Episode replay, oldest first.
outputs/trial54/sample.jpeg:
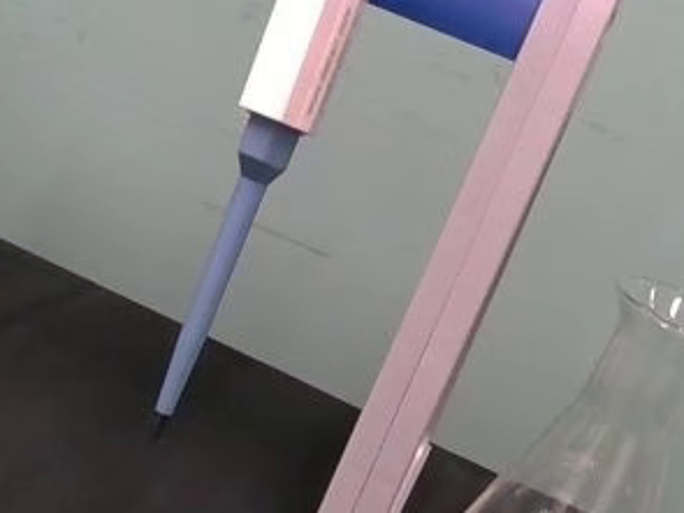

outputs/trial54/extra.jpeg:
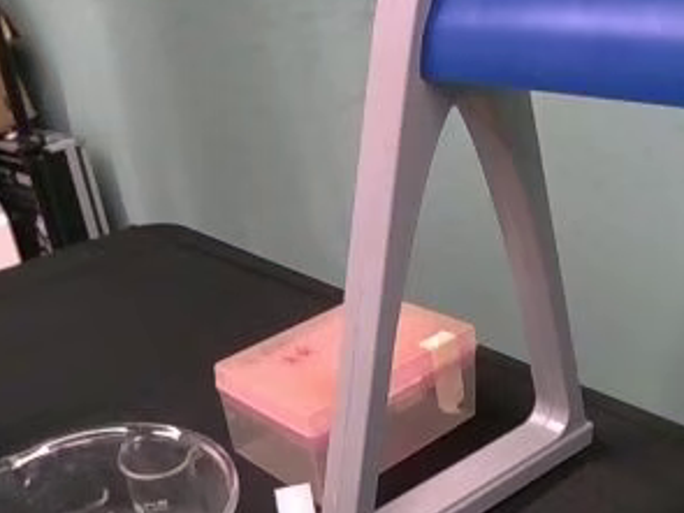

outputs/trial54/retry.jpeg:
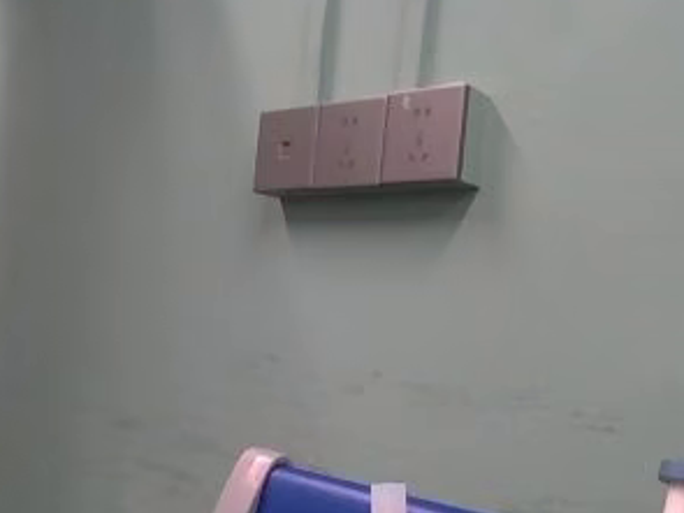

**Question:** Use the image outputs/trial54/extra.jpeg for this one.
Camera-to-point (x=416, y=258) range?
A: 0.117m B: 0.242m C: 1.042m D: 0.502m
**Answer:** C

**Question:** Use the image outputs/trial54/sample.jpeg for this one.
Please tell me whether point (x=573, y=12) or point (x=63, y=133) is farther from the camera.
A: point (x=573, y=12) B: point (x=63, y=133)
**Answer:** B

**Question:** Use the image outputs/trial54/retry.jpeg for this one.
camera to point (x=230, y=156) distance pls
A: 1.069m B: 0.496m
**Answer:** A

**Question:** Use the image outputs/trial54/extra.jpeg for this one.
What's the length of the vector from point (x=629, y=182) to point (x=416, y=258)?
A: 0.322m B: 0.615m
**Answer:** A

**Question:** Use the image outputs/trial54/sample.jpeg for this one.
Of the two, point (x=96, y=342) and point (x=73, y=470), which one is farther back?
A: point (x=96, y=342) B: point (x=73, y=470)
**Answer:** A

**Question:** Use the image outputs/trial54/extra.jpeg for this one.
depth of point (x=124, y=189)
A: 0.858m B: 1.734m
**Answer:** B

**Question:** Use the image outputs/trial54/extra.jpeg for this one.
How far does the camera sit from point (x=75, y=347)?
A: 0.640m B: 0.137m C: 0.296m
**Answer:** A

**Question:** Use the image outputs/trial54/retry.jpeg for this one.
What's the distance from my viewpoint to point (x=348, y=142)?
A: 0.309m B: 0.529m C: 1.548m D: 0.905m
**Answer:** D

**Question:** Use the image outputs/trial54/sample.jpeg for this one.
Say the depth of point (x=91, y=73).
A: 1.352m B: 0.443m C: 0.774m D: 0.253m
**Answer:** C

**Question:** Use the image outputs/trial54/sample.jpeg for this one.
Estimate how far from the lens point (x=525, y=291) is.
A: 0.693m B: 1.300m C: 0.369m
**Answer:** A

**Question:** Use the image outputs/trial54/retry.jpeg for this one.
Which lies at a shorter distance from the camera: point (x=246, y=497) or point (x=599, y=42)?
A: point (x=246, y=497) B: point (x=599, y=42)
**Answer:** A

